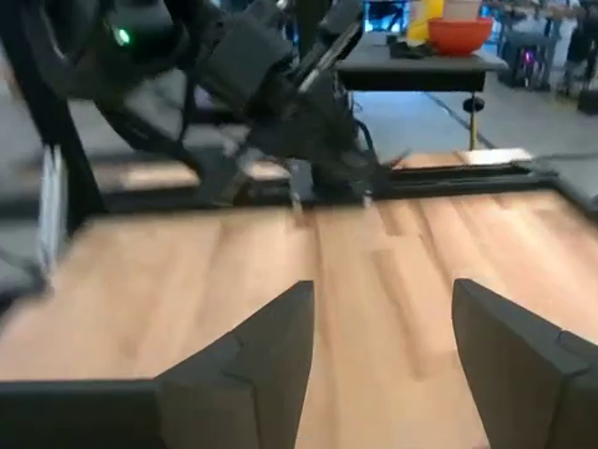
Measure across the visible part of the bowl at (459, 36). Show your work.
Actual size ≈ 12.8 cm
Edge pixels: (430, 37), (489, 36)
Size in pixels = sqrt((489 - 430)^2 + (37 - 36)^2) = 59 px
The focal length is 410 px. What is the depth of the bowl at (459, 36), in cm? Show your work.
Distance from the camera = focal length * actual size / size in pixels = 410 * 12.8 / 59 = 88.9 cm
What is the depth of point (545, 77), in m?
4.450
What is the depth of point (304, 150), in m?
0.307
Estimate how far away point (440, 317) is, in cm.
41.8
